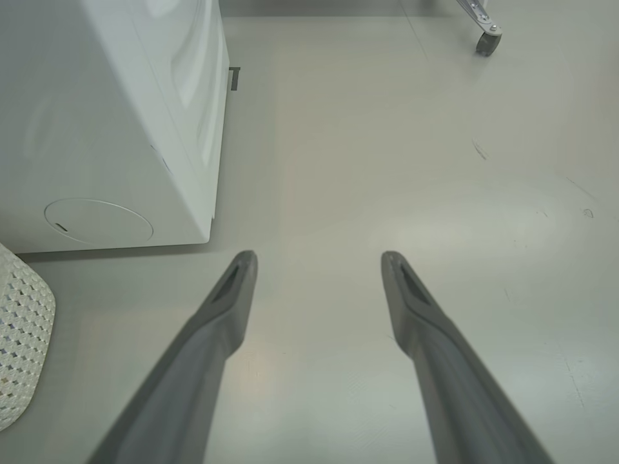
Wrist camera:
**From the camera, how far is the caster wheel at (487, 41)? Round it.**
75 centimetres.

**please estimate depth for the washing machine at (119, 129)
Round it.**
26 centimetres.

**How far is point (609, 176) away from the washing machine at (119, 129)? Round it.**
76 centimetres.

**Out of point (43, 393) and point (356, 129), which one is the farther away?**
Point (356, 129).

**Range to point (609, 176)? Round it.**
56 centimetres.

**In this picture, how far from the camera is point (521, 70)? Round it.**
75 centimetres.

